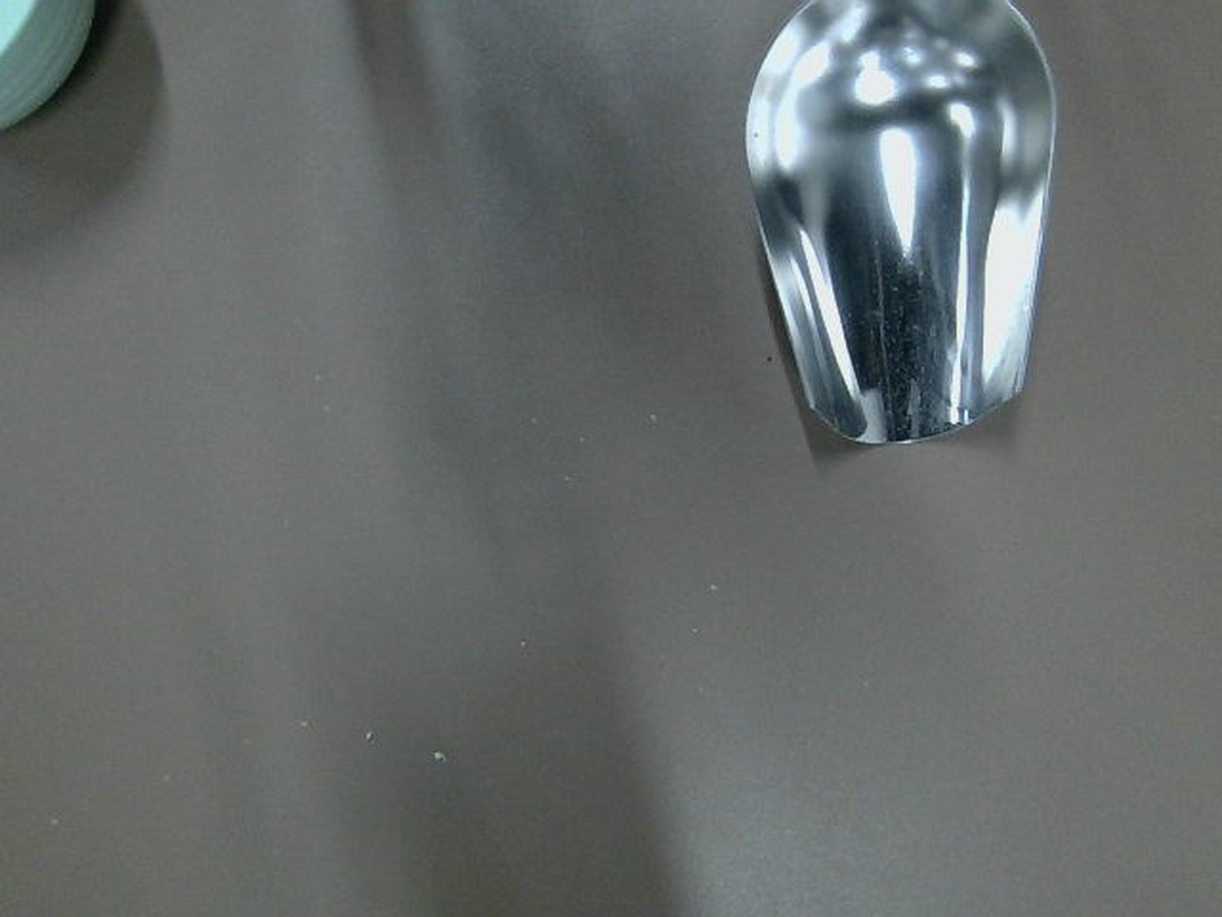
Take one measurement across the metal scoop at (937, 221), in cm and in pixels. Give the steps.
True size ≈ 8.8 cm
Edge pixels: (760, 221), (1043, 221)
Size in pixels = 1043 - 760 = 283 px
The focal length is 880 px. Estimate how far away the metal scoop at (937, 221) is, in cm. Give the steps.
Depth = focal length * true size / size in pixels = 880 * 8.8 / 283 = 27.4 cm
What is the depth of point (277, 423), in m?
0.33
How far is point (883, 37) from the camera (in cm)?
27.7
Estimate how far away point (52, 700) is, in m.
0.33
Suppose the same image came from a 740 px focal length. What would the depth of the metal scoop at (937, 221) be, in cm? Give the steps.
Depth = focal length * true size / size in pixels = 740 * 8.8 / 283 = 23.0 cm
